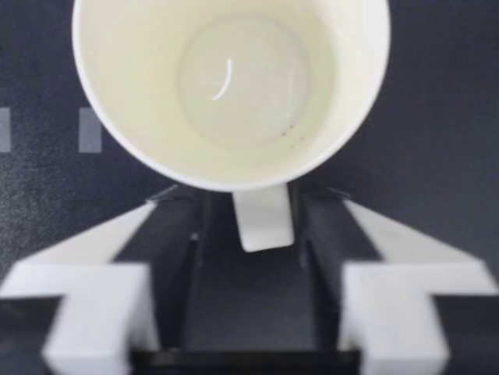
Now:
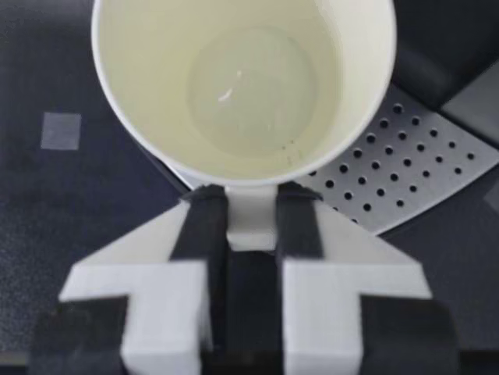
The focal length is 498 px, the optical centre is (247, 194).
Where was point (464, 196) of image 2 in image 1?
out of view
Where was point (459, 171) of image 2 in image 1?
out of view
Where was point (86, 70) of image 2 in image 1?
out of view
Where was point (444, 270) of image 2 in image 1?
out of view
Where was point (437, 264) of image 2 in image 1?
out of view
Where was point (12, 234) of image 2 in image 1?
out of view
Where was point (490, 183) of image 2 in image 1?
out of view
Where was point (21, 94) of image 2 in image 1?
out of view
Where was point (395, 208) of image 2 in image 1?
out of view
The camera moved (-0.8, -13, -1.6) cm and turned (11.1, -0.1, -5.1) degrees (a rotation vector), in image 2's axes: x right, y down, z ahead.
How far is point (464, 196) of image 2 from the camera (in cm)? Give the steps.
Same point in image 1: out of view, so can't triangulate
Estimated depth ≈ 24.2 cm
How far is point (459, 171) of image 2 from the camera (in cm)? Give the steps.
Same point in image 1: out of view, so can't triangulate
Estimated depth ≈ 21.3 cm
